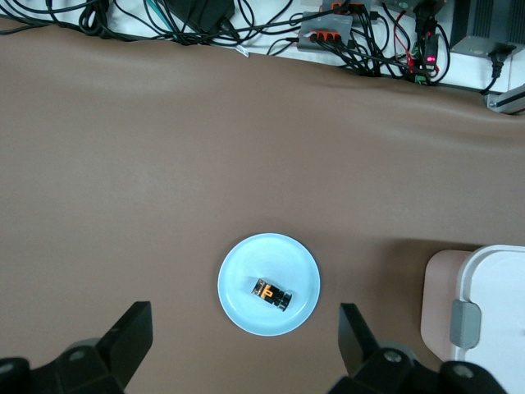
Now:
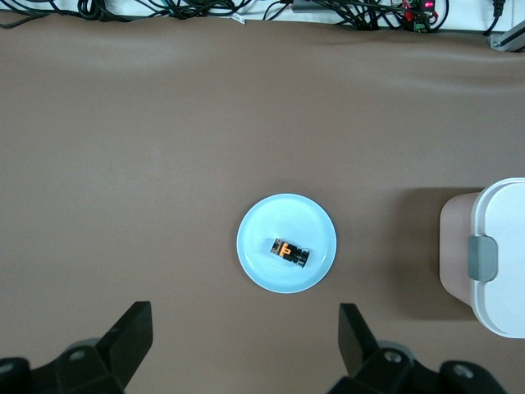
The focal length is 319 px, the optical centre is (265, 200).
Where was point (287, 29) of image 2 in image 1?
[290, 66]
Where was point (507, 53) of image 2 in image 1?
[502, 115]
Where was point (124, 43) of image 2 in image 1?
[123, 62]
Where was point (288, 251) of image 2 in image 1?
[270, 293]
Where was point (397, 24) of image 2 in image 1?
[399, 73]
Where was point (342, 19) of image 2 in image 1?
[345, 63]
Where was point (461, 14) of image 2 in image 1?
[461, 71]
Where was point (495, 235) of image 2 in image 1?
[479, 302]
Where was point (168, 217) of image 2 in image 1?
[149, 245]
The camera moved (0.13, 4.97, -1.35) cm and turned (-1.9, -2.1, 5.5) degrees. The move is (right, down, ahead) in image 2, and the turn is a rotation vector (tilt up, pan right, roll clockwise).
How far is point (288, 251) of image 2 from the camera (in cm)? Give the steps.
Match in image 1: (270, 293)
Lens distortion: small
Without the rotation = (270, 293) rotated by (1.9, 2.1, -5.5) degrees = (290, 280)
Shift in y = 280 - 251 = 29 px
Pixels from centre = 280 - 200 = 80 px
Depth = (focal length * move down - pixels from centre * move ahead) / shift = (319 * 4.97 - 80 * (-1.35)) / 29 = (1585.43 - (-108)) / 29 = 1693.43 / 29 = 58.4 cm
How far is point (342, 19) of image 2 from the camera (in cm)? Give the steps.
Match in image 1: (345, 63)
Lens distortion: small
Without the rotation = (345, 63) rotated by (1.9, 2.1, -5.5) degrees = (344, 41)
Shift in y = 41 - 19 = 22 px
Pixels from centre = 41 - 200 = -159 px
Depth = (focal length * move down - pixels from centre * move ahead) / shift = (319 * 4.97 - (-159) * (-1.35)) / 22 = (1585.43 - 214.65) / 22 = 1370.78 / 22 = 62.3 cm
